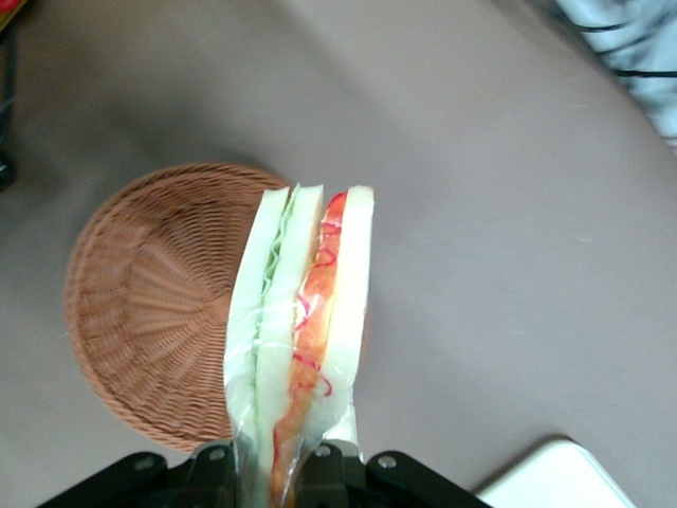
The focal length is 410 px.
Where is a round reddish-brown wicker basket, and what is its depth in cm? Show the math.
Position in the image: (159, 253)
Edges: (132, 425), (191, 164)
Size in the image = sqrt((191 - 132)^2 + (425 - 164)^2) = 268 px
Physical size ≈ 26.7 cm
Depth = focal length * physical size / size in the image = 410 * 26.7 / 268 = 40.8 cm
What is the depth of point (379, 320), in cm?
45.0
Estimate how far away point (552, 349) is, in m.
0.453
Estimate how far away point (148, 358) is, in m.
0.448
